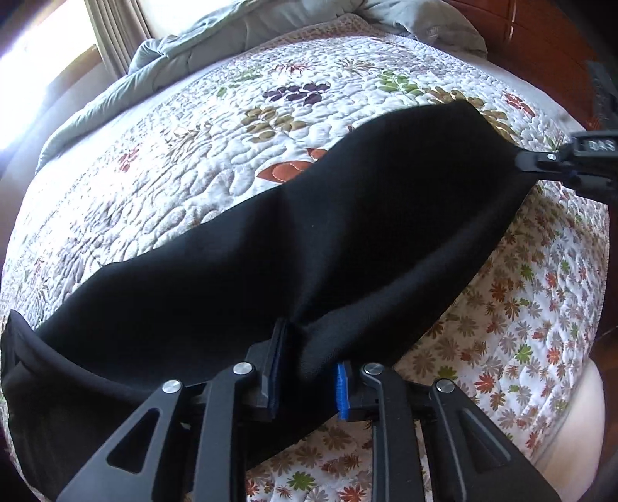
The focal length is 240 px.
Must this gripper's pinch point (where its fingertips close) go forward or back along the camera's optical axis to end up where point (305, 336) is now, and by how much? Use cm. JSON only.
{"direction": "back", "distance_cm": 2.3}

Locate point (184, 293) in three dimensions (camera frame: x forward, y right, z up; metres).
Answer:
(0.118, -0.069, -0.017)

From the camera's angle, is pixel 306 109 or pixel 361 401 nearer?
pixel 361 401

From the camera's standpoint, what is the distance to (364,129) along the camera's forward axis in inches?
4.87

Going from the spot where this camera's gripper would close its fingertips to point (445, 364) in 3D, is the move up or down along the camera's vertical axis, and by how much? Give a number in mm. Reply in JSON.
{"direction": "down", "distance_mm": 22}

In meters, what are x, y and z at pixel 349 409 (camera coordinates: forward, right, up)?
(0.063, 0.013, -0.046)

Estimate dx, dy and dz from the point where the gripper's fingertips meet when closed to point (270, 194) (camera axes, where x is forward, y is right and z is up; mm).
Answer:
(1, -22, 74)

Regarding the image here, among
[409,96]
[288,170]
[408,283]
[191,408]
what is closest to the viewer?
[191,408]

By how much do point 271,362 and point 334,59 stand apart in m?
0.449

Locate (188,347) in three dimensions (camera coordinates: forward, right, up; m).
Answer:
(0.118, -0.068, -0.048)

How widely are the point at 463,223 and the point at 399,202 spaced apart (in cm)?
4.5

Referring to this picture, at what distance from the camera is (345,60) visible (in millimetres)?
291

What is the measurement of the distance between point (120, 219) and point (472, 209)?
311 millimetres

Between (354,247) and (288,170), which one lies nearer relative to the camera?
(354,247)

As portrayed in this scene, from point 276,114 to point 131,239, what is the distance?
19.5 centimetres

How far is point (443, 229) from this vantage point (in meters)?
0.118

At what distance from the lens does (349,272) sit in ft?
0.372

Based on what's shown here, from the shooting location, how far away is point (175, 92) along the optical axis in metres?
0.406

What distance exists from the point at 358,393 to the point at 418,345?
2.56 inches

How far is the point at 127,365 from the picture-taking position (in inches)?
4.45

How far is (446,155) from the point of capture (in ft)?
0.399

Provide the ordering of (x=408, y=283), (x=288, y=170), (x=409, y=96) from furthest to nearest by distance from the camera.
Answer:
(x=409, y=96)
(x=288, y=170)
(x=408, y=283)

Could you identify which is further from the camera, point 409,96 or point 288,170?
point 409,96

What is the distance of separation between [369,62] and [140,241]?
0.414 meters

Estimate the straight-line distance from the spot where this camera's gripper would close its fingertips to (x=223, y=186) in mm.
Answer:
125

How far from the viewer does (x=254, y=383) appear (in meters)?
0.072

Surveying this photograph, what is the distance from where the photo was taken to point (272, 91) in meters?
0.258
